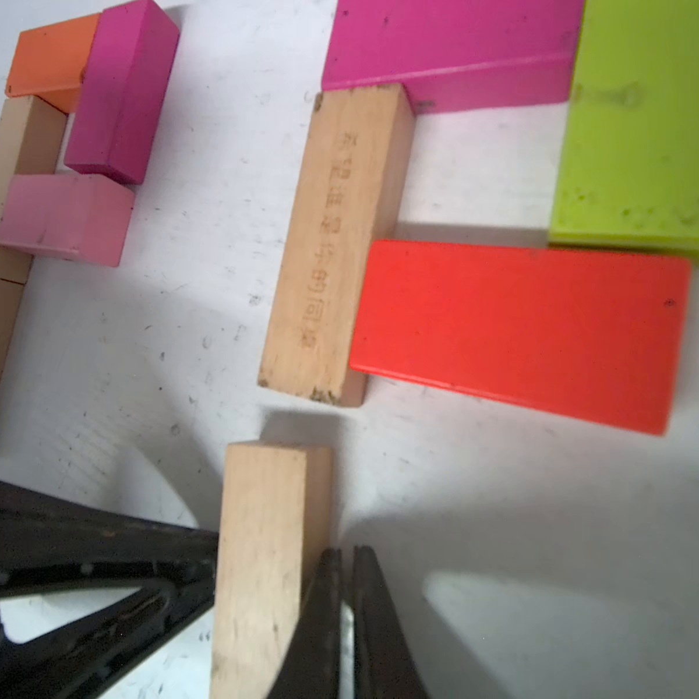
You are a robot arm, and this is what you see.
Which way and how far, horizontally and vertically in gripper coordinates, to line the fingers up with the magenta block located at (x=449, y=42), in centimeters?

2.4 centimeters right; 10.6 centimeters up

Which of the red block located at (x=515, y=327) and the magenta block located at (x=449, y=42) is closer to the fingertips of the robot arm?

the red block

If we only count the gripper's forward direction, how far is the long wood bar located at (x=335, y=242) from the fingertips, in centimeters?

3.7 centimeters

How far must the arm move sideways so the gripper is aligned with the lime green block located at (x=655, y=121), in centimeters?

5.8 centimeters right

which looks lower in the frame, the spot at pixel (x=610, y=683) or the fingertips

the spot at pixel (x=610, y=683)

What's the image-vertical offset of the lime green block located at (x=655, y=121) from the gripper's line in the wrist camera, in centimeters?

9.0 centimeters up

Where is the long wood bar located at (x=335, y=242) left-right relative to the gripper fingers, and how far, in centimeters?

0.4 centimeters left

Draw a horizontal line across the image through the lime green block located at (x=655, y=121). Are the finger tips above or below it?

below

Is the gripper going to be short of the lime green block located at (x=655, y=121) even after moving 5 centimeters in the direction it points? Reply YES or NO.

NO

